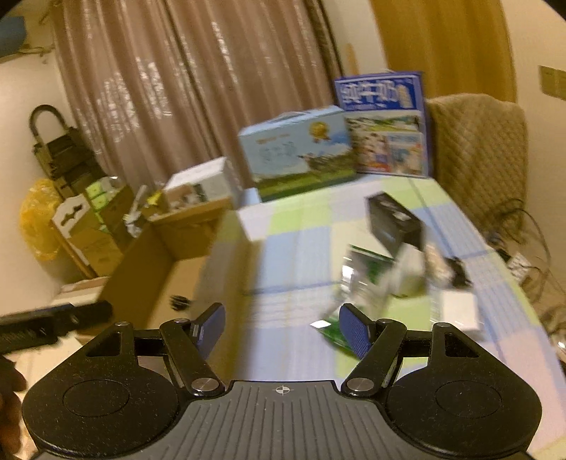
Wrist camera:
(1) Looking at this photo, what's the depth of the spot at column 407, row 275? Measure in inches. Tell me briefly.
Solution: Looks like 13.2 inches.
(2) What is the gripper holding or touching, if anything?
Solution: Nothing that can be seen
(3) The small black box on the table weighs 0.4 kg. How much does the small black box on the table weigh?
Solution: 0.4 kg
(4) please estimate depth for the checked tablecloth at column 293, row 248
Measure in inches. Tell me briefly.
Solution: Maybe 21.4 inches.
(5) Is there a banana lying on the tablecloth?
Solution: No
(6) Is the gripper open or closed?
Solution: The gripper is open.
